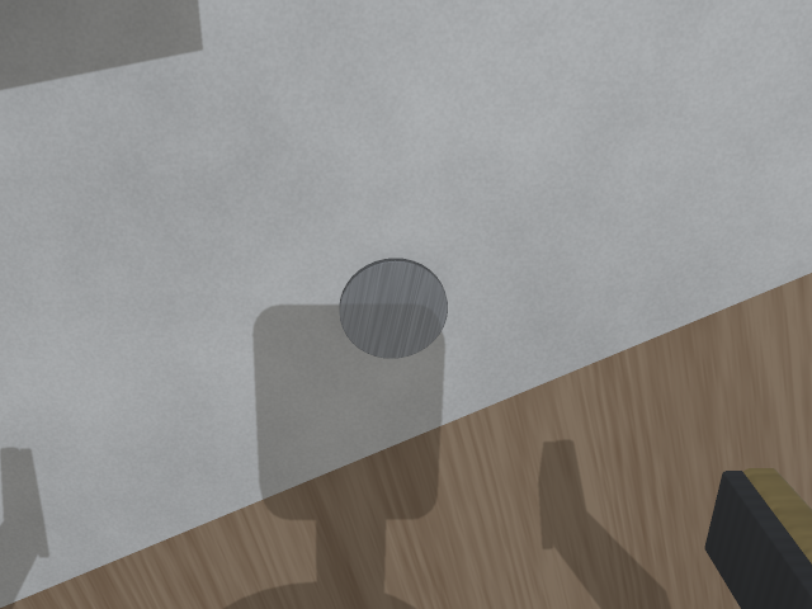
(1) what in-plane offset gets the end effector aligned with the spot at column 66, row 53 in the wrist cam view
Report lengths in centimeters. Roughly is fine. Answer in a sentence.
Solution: The offset is 3 centimeters left and 3 centimeters up.
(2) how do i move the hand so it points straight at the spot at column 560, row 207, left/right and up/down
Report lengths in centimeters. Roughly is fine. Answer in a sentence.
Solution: Go 6 centimeters right and 0 centimeters up.
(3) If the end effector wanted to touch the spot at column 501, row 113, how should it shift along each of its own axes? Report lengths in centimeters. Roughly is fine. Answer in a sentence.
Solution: You'd move 5 centimeters right, 2 centimeters up and 9 centimeters forward.
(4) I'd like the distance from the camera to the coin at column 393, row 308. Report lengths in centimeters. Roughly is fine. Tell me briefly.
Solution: 19 centimeters or so.
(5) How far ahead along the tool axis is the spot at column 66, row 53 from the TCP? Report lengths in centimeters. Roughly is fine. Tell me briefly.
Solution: Roughly 9 centimeters ahead of the tips.
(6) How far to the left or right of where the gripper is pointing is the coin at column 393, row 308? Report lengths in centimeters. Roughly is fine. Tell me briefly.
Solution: Should be 3 centimeters right.
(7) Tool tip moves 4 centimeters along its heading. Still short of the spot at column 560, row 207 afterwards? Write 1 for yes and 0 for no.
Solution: 1
